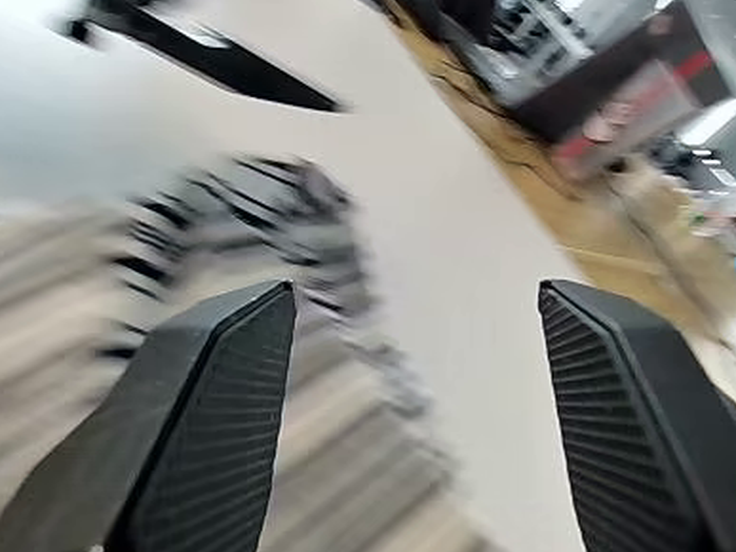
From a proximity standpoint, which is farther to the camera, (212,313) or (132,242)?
(132,242)

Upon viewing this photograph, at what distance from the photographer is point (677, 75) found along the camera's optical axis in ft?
2.22

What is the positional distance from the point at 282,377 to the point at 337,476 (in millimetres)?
92

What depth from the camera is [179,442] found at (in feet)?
0.21

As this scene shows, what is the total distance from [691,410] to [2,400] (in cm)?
14.6

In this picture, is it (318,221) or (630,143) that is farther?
(630,143)

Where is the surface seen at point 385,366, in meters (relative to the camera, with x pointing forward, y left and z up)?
(0.235, -0.007, -0.037)

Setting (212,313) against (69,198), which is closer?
(212,313)

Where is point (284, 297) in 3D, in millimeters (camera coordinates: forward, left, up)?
(103, 14, -4)

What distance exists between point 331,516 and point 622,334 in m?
0.13

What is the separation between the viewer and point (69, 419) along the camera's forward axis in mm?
149

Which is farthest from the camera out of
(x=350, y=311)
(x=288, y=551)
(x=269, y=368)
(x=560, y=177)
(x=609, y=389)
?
(x=560, y=177)

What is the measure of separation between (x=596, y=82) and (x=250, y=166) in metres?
0.59

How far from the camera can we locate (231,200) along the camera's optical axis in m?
0.24

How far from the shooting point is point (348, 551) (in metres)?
0.17

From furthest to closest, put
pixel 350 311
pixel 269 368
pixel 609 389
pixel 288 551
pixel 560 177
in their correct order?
pixel 560 177, pixel 350 311, pixel 288 551, pixel 269 368, pixel 609 389

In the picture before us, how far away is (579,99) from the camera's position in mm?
729

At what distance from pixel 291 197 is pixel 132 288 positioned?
0.10 m

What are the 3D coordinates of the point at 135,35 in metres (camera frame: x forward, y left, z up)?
(0.201, 0.077, 0.081)

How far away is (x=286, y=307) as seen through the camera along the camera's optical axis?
10.4 centimetres

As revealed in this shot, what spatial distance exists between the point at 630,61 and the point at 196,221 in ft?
2.10

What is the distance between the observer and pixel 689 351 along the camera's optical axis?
0.218 ft

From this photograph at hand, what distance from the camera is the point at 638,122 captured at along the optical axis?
27.51 inches
